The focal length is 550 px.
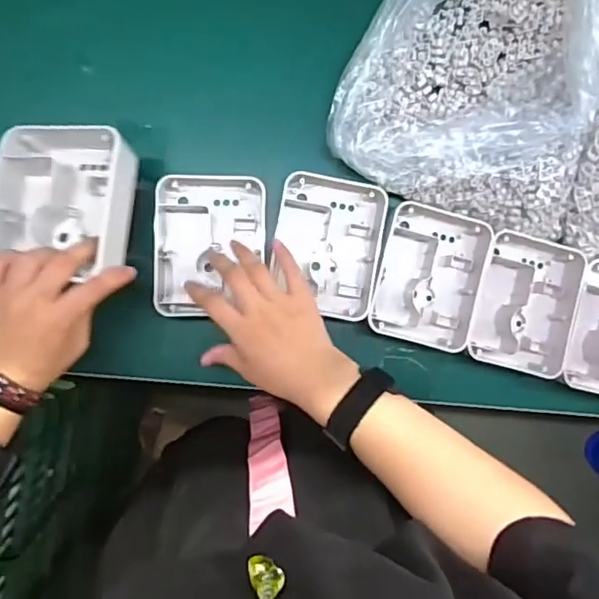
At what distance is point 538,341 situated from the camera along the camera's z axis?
21.68 inches

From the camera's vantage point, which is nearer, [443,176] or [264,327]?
[264,327]

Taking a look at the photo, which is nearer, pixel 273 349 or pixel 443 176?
pixel 273 349

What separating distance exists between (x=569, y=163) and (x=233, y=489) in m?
0.418

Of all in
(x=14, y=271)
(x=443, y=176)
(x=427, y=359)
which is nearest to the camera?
(x=14, y=271)

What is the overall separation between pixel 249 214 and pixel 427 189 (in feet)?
0.564

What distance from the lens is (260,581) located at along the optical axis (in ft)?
0.931

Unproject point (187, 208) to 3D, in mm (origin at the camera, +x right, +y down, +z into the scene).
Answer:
(-104, -87, 506)

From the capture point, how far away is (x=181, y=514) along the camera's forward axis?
0.427m

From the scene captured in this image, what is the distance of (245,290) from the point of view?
44.5 centimetres

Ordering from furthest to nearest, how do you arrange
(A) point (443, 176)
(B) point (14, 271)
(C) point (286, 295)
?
1. (A) point (443, 176)
2. (C) point (286, 295)
3. (B) point (14, 271)

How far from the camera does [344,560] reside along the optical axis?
0.283 metres

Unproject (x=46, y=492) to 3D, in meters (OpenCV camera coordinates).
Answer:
(-0.303, 0.229, 0.690)

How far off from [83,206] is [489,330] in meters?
0.396

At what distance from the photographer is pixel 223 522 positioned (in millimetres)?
400

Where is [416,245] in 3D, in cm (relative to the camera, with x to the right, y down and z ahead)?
(11.7, -5.6, 53.8)

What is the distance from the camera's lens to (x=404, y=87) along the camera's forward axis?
1.659ft

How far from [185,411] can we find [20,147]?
836 mm

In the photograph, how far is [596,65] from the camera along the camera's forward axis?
1.470ft

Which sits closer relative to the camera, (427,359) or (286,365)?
(286,365)

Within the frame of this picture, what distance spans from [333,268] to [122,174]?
0.213 meters

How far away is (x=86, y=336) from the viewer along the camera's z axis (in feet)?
1.432

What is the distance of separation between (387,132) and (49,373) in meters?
0.344
